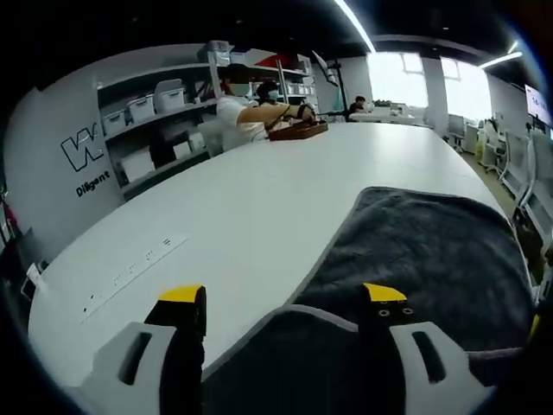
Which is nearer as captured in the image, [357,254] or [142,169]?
[357,254]

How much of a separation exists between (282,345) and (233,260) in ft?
0.447

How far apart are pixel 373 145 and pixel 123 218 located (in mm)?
969

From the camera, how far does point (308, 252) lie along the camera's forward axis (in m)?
0.218

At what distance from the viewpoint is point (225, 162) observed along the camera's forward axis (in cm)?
77.4

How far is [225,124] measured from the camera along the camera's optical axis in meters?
1.188

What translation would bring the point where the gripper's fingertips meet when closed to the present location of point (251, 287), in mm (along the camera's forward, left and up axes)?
(61, 29, -37)

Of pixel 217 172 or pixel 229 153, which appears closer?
pixel 217 172

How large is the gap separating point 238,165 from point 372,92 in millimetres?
5726

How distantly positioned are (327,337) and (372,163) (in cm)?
45.4

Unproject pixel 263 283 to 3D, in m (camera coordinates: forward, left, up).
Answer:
(0.188, 0.018, -0.083)

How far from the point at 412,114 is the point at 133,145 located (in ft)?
20.845

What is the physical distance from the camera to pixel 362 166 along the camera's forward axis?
440 mm

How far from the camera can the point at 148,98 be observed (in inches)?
50.03

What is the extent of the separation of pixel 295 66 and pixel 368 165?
16.051ft

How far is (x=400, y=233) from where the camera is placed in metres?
0.198

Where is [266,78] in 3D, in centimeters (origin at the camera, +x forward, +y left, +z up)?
(329.0, 28.8, 281.1)

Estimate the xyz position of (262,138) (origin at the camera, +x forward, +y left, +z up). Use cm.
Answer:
(124.1, 12.5, 48.5)

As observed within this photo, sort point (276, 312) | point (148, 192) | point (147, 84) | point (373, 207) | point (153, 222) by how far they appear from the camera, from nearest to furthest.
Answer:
point (276, 312) → point (373, 207) → point (153, 222) → point (148, 192) → point (147, 84)

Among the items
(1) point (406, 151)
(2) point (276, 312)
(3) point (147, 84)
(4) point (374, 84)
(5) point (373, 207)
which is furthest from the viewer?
(4) point (374, 84)

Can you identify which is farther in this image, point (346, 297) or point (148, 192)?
point (148, 192)

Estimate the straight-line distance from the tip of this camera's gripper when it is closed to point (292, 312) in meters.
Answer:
0.041

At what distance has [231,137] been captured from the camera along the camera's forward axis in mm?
1237

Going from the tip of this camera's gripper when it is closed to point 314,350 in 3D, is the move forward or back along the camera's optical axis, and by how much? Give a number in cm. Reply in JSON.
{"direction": "back", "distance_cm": 2.1}

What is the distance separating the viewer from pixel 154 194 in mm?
602

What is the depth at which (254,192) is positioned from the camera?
411mm

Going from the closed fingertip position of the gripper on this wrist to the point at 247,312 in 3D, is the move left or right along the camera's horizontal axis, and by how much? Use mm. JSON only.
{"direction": "left", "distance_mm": 29}
